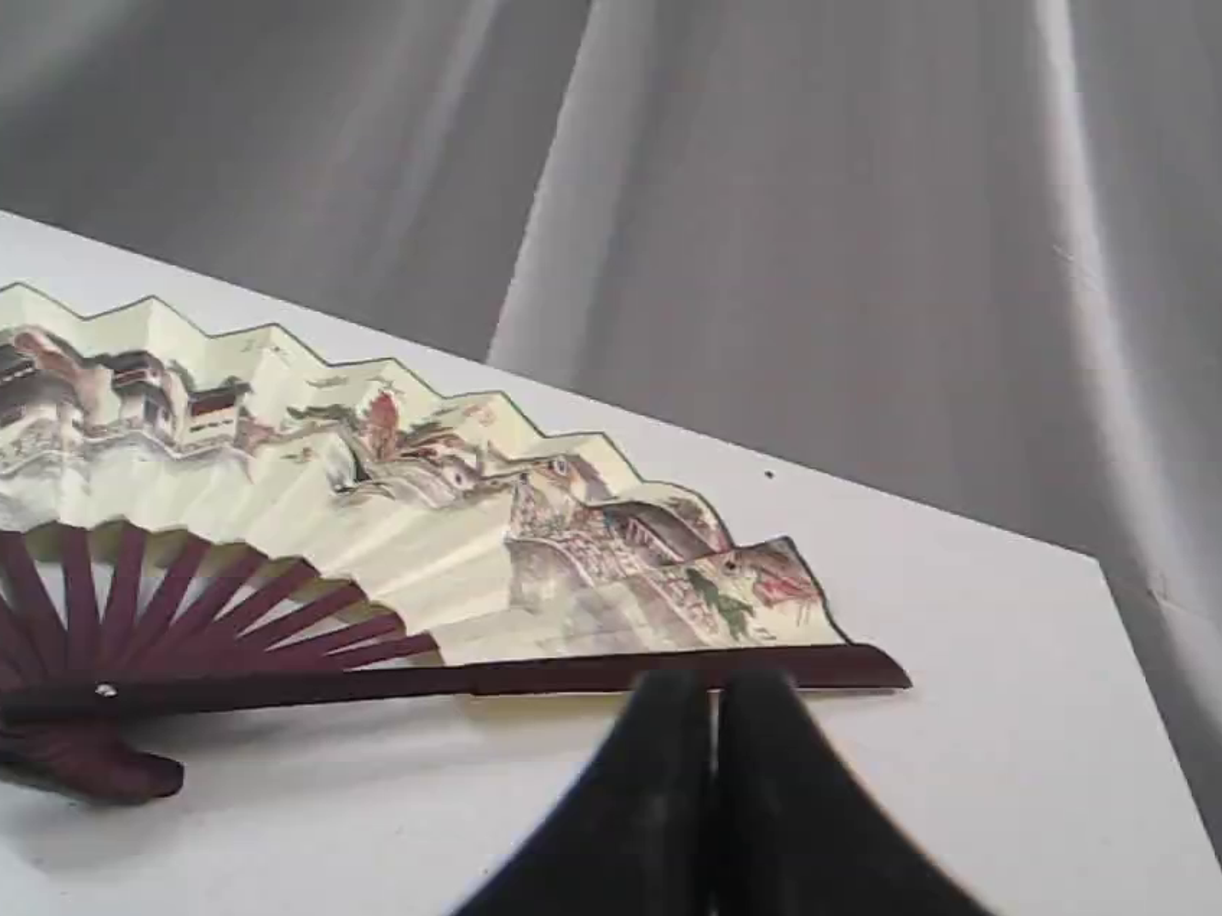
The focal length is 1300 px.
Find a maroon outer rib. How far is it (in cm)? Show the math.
Pixel: (820, 665)
Edge pixels: (39, 699), (898, 665)
Apparent span = sqrt((898 - 39)^2 + (699 - 665)^2) = 860 px
Physical span: about 31.8 cm
Depth = focal length * physical span / apparent span = 1300 * 31.8 / 860 = 48.1 cm
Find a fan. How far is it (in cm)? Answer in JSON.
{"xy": [127, 517], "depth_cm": 46.7}
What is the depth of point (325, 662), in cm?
42.4
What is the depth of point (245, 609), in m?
0.44
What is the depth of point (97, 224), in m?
1.39
